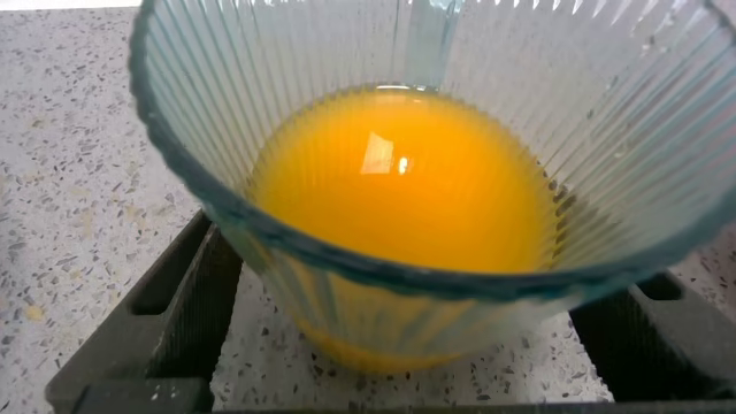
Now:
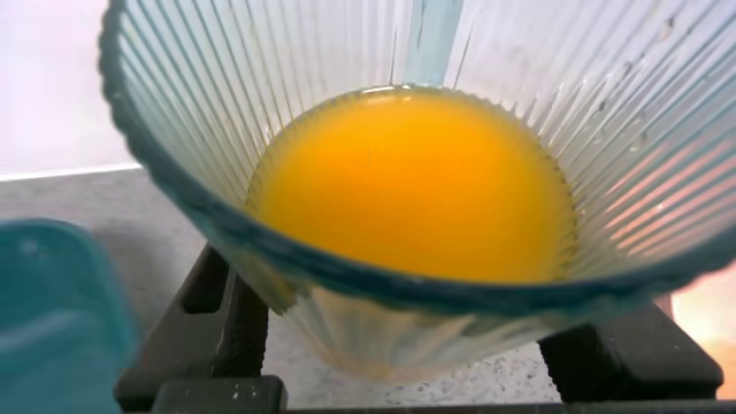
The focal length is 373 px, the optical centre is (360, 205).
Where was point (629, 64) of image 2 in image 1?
moved
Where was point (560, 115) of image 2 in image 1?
moved
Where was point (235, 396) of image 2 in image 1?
on the gripper
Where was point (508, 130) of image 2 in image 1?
moved
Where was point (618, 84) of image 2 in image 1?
moved
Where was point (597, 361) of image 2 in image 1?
on the gripper
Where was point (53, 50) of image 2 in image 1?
out of view
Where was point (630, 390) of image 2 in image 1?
on the gripper
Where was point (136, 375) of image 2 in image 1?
on the gripper
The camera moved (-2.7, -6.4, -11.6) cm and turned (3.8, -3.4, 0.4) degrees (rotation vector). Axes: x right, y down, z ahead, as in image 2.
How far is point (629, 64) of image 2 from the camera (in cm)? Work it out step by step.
Same point in image 1: it moved, so can't triangulate
Depth ≈ 11.4 cm
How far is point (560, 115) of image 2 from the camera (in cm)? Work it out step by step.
Same point in image 1: it moved, so can't triangulate
Depth ≈ 13.6 cm
